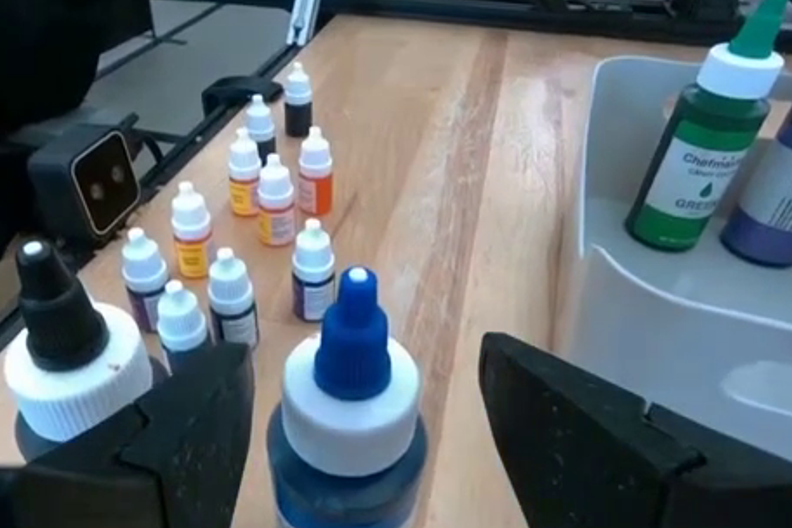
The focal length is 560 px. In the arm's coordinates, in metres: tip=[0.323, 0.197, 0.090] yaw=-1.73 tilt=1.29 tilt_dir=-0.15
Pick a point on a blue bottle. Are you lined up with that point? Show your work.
Blue bottle: at (344, 421)
Spot straight below the gripper: (369, 353)
Offset right in the picture ≈ -0.005 m
Offset up in the picture ≈ -0.013 m
Picture right, in the arm's axes = (cos(yaw), sin(yaw)) = (cos(-1.73), sin(-1.73)) = (-0.159, -0.987)
Picture up, in the arm's axes = (-sin(yaw), cos(yaw)) = (0.987, -0.159)
Move = offset right × picture right + offset up × picture up = -0.005 × (-0.159, -0.987) + (-0.013) × (0.987, -0.159) = (-0.012, 0.007) m
New position = tip + move = (0.323, 0.197) + (-0.012, 0.007) = (0.311, 0.204) m
Length of the move = √((-0.012)² + 0.007²) = 0.014 m
Lined up (within 0.02 m)? 0.014 < 0.02, so yes
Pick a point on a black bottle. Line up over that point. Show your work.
Black bottle: at (68, 360)
Spot straight below the gripper: (369, 353)
Offset right in the picture ≈ -0.059 m
Offset up in the picture ≈ -0.001 m
Picture right, in the arm's axes = (cos(yaw), sin(yaw)) = (cos(-1.73), sin(-1.73)) = (-0.159, -0.987)
Picture up, in the arm's axes = (-sin(yaw), cos(yaw)) = (0.987, -0.159)
Move = offset right × picture right + offset up × picture up = -0.059 × (-0.159, -0.987) + (-0.001) × (0.987, -0.159) = (0.008, 0.058) m
New position = tip + move = (0.323, 0.197) + (0.008, 0.058) = (0.331, 0.255) m
Length of the move = √(0.008² + 0.058²) = 0.059 m
Lined up before the move (within 0.02 m)? 0.059 ≥ 0.02, so no
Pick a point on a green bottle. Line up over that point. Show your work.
Green bottle: at (706, 134)
Spot straight below the gripper: (369, 353)
Offset right in the picture ≈ 0.160 m
Offset up in the picture ≈ 0.152 m
Picture right, in the arm's axes = (cos(yaw), sin(yaw)) = (cos(-1.73), sin(-1.73)) = (-0.159, -0.987)
Picture up, in the arm's axes = (-sin(yaw), cos(yaw)) = (0.987, -0.159)
Move = offset right × picture right + offset up × picture up = 0.160 × (-0.159, -0.987) + 0.152 × (0.987, -0.159) = (0.125, -0.182) m
New position = tip + move = (0.323, 0.197) + (0.125, -0.182) = (0.448, 0.015) m
Length of the move = √(0.125² + (-0.182)²) = 0.221 m
Lined up before the move (within 0.02 m)? 0.221 ≥ 0.02, so no
